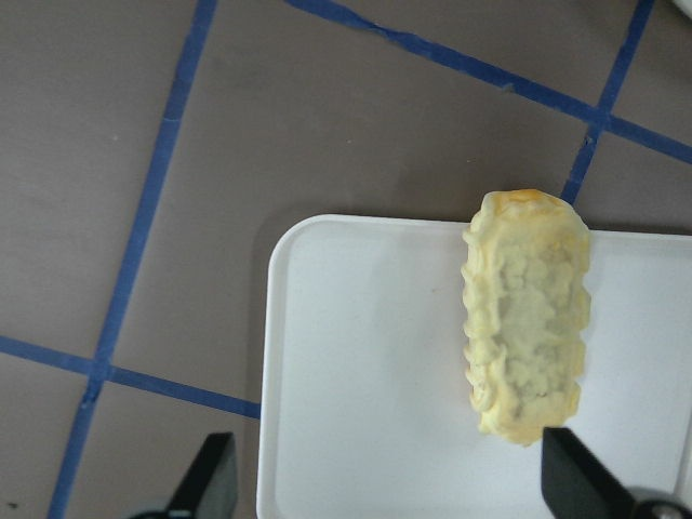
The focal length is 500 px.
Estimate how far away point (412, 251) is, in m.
0.30
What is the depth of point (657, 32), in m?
0.30
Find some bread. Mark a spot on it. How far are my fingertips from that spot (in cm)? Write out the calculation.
Where the fingertips would meet: at (385, 440), depth: about 16.0 cm
Bread: at (527, 302), depth: about 27.2 cm
Ahead = object depth - fingertip depth = 27.2 - 16.0 = 11.2 cm
Right of the fingertips: about 8.5 cm
Down from the fingertips: about -3.5 cm
Distance = sqrt(ahead^2 + right^2 + down^2) = sqrt(11.2^2 + 8.5^2 + (-3.5)^2) = 14.5 cm
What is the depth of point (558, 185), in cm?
30.6
